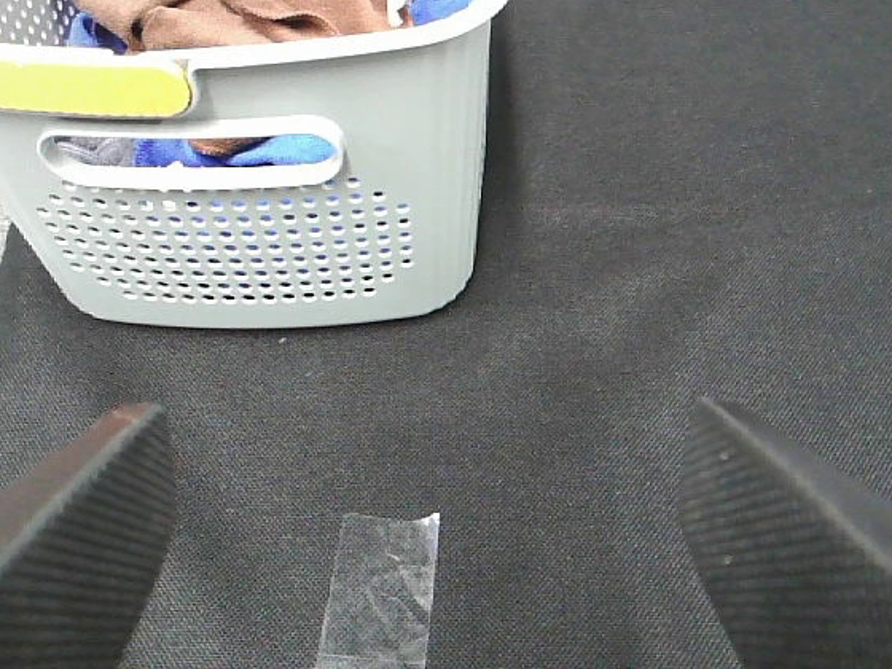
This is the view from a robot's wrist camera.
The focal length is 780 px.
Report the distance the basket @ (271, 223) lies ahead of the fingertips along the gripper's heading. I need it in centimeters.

Looks like 23.7 centimeters.

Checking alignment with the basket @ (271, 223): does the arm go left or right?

Hmm, left.

